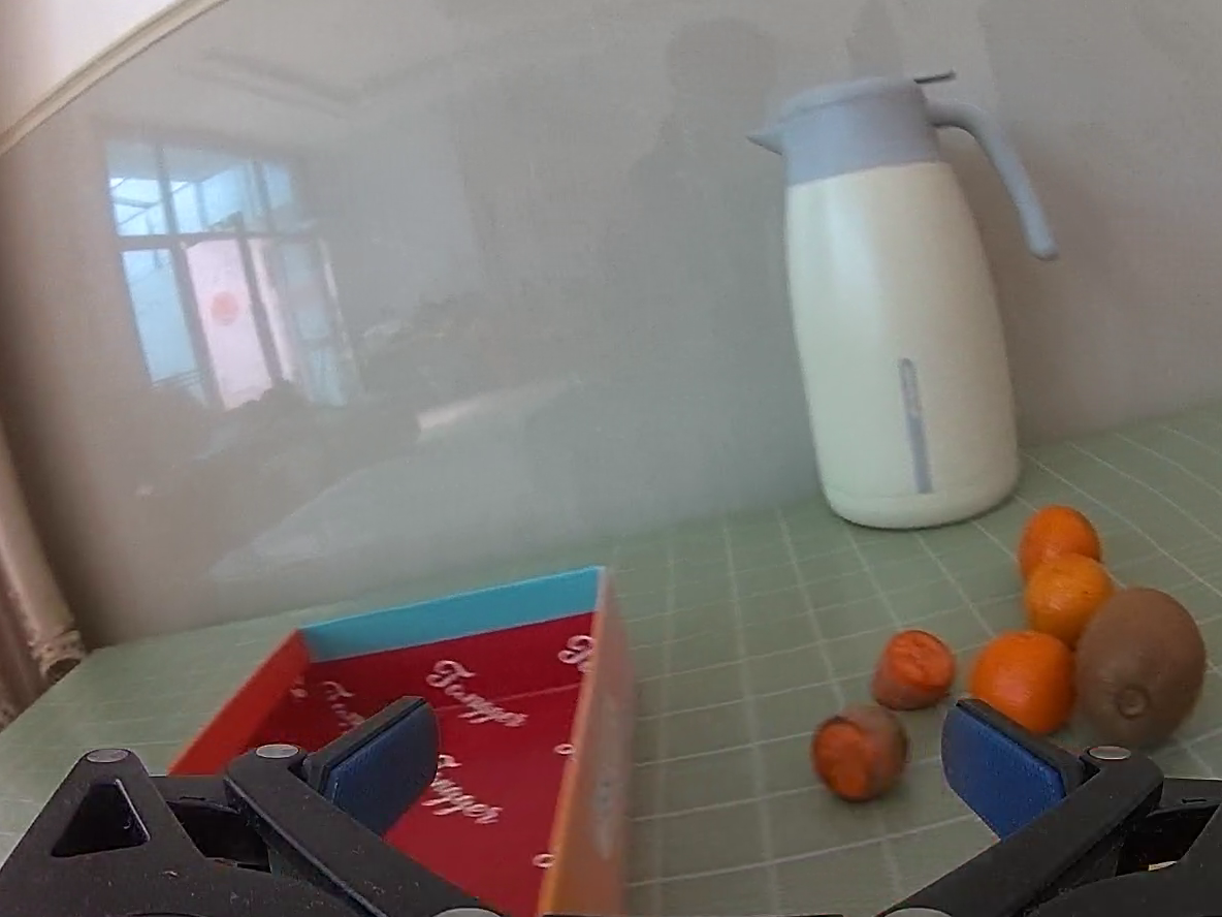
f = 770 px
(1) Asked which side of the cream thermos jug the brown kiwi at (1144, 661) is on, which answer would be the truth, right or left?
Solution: Right.
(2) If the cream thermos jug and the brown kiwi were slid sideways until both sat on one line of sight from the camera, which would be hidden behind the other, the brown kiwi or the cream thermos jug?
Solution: The cream thermos jug.
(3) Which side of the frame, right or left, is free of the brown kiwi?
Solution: Left.
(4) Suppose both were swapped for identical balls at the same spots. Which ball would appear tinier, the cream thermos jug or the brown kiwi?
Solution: The cream thermos jug.
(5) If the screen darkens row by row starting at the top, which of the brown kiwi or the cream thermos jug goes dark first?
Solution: The cream thermos jug.
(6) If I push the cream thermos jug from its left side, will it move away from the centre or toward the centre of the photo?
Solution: Away from the centre.
